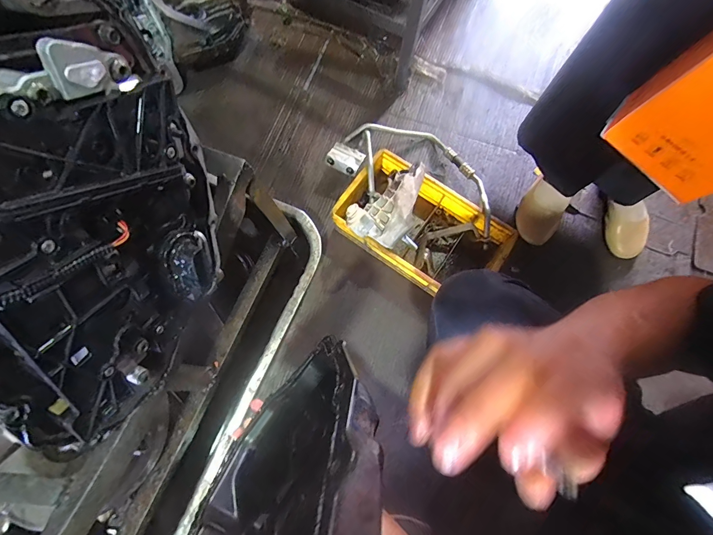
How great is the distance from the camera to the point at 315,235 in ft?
2.308

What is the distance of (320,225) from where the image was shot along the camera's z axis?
0.834 m

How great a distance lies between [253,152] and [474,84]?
1.940 ft

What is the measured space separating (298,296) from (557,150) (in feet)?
1.960

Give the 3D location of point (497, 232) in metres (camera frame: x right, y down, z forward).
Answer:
(0.302, -0.075, 0.765)

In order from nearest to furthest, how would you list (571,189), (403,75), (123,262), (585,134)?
(123,262), (585,134), (571,189), (403,75)

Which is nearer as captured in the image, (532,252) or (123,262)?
(123,262)

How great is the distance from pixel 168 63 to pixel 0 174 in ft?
2.953

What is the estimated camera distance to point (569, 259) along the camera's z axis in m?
0.797

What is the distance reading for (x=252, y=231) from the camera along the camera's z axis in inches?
34.20

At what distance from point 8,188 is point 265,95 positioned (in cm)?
85.7

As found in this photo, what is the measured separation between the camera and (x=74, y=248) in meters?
0.224

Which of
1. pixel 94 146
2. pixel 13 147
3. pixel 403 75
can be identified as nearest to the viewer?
pixel 13 147

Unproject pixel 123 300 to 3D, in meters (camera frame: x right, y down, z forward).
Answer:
(-0.177, 0.025, 0.272)

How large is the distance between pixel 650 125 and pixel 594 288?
17.90 inches

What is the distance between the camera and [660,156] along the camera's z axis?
44.1cm

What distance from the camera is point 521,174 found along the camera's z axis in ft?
2.803

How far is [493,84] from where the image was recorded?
0.915 m

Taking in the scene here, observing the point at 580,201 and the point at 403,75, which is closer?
the point at 580,201

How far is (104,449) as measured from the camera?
403mm

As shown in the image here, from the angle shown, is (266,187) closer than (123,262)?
No

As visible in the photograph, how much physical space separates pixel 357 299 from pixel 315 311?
0.311 feet

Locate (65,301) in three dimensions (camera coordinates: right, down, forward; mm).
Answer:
(-185, 22, 227)
